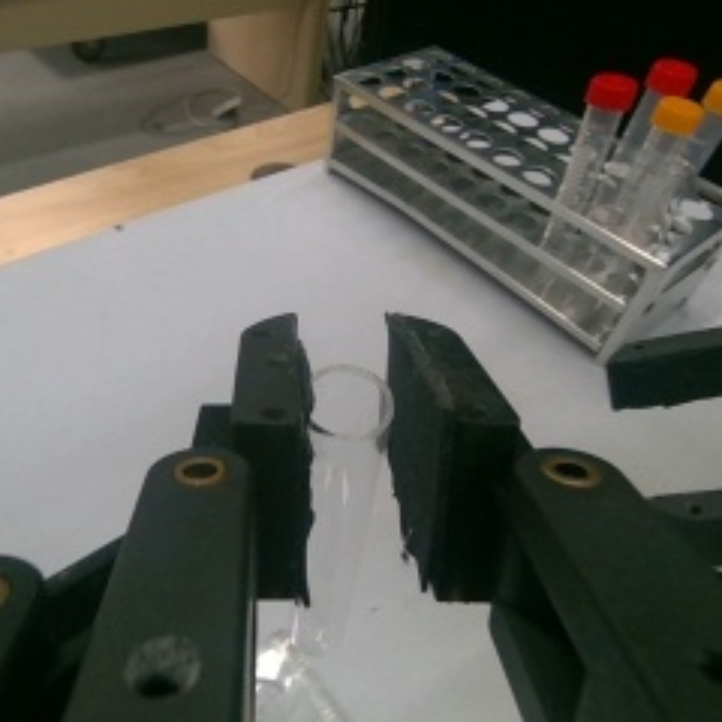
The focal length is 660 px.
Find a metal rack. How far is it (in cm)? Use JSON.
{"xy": [452, 142], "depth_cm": 38.6}
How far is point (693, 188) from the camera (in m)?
0.369
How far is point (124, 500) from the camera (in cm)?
29.0
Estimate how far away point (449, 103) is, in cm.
42.0
